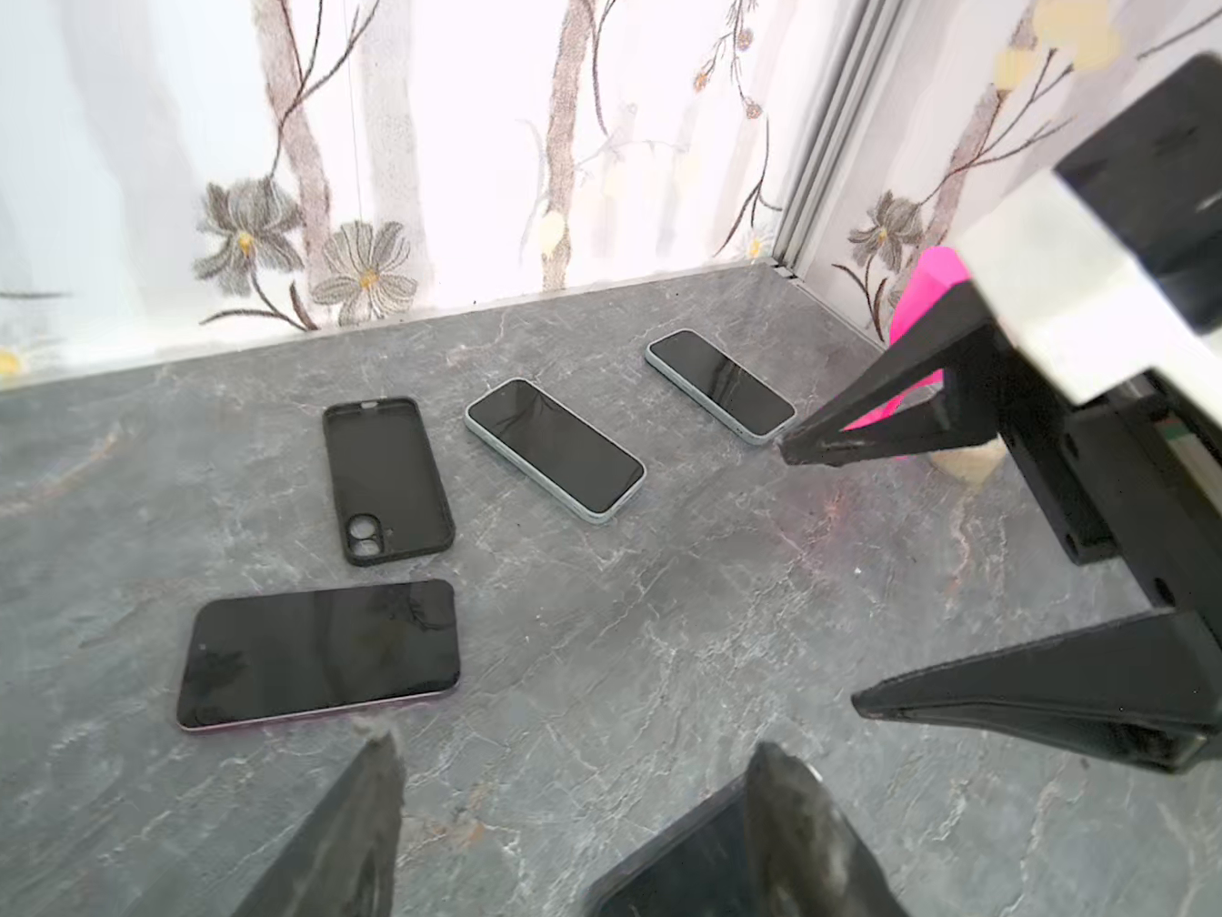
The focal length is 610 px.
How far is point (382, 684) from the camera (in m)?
0.343
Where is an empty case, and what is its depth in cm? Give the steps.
Location: (385, 480)
Endpoints: (331, 490), (438, 468)
Size in the image = sqrt((438 - 331)^2 + (490 - 468)^2) = 109 px
True size ≈ 7.7 cm
Depth = focal length * true size / size in the image = 610 * 7.7 / 109 = 43.1 cm
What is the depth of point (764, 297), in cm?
76.3
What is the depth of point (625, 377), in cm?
59.6
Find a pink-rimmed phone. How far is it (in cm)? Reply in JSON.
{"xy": [319, 653], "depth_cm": 34.8}
